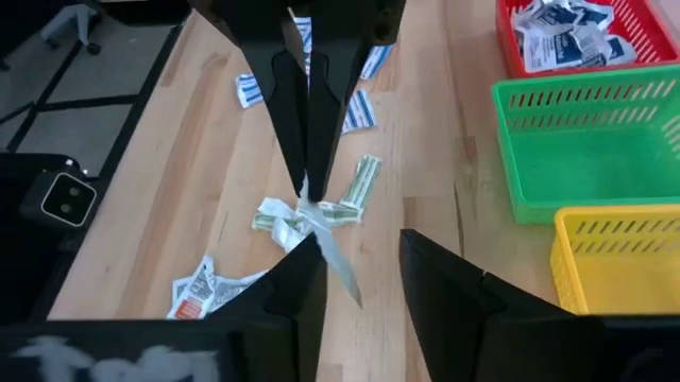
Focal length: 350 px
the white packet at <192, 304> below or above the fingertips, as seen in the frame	Below.
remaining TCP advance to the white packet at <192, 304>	13.6 cm.
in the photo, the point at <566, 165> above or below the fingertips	Above.
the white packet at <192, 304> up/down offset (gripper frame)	Down 13.3 cm.
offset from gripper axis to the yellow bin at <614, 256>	Right 18.6 cm; down 7.5 cm.
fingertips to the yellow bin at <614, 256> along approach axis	11.6 cm.
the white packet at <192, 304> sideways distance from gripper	Left 13.1 cm.
